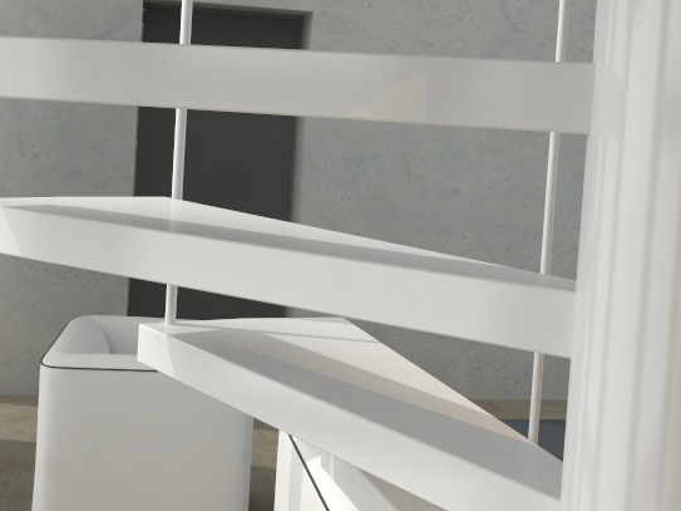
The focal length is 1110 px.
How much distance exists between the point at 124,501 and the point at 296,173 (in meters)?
2.87

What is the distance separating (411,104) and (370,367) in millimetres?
645

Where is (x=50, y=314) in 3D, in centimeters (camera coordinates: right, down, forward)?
(-150, 30, 584)

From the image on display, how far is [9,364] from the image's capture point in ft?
19.2

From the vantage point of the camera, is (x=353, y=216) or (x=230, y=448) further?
(x=353, y=216)

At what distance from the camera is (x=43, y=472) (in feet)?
12.1

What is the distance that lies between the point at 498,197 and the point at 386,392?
4.91 metres

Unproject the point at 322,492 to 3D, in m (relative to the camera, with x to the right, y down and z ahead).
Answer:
(-0.04, 0.54, 2.58)

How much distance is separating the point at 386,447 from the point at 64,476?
2661mm

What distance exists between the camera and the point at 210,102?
1.03m

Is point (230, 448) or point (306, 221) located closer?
point (230, 448)

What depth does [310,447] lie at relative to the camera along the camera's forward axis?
2.88 meters

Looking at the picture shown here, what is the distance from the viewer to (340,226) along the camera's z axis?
6080 mm

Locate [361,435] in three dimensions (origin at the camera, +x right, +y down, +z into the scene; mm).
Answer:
(25, 205, 1293)

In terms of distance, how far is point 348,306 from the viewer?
1129 millimetres

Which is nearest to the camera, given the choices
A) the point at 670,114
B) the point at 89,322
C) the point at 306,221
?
the point at 670,114

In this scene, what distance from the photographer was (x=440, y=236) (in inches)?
244

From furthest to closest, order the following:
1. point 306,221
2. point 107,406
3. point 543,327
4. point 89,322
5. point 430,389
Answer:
point 306,221 > point 89,322 > point 107,406 > point 430,389 > point 543,327

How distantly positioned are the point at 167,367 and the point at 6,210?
1.25ft

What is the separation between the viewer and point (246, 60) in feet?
3.32

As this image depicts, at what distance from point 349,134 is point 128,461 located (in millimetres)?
2771

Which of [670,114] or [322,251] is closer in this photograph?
[670,114]

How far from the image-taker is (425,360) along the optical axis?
6.27m
